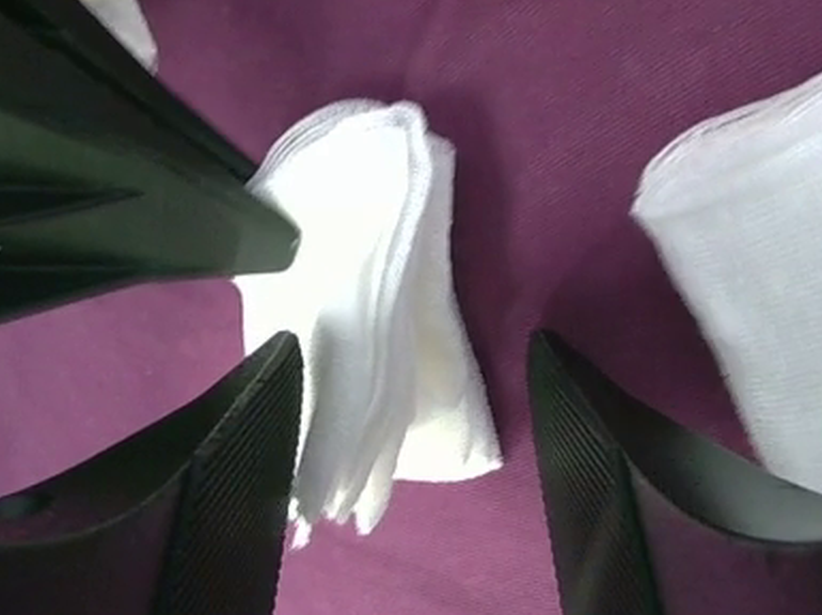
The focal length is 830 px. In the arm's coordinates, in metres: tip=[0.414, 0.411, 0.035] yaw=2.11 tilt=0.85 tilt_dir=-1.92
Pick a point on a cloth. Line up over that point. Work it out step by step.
Cloth: pixel (396, 406)
Spot straight below the gripper: (415, 346)
Offset right in the picture ≈ 0.004 m
Offset up in the picture ≈ -0.007 m
Picture right, in the arm's axes = (cos(yaw), sin(yaw)) = (cos(2.11), sin(2.11)) = (-0.513, 0.858)
Picture up, in the arm's axes = (-sin(yaw), cos(yaw)) = (-0.858, -0.513)
Move = offset right × picture right + offset up × picture up = 0.004 × (-0.513, 0.858) + (-0.007) × (-0.858, -0.513) = (0.004, 0.007) m
Target = tip + move = (0.414, 0.411) + (0.004, 0.007) = (0.418, 0.418) m
Length of the move = √(0.004² + 0.007²) = 0.008 m
Lined up to begin with (within 0.02 m)? 0.008 < 0.02, so yes
